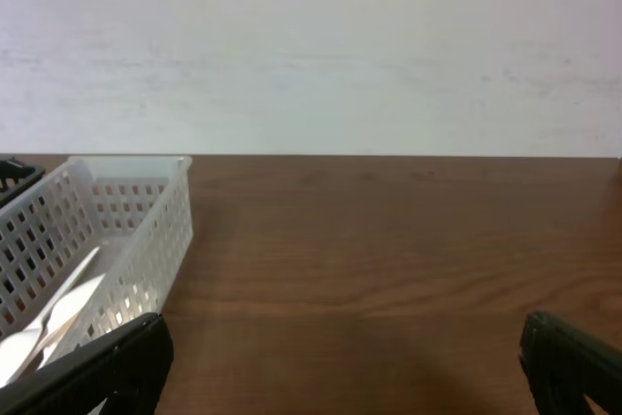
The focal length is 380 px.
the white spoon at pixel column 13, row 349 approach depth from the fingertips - 12.7 cm
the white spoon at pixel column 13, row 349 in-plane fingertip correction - Left by 23.6 cm / down by 13.5 cm
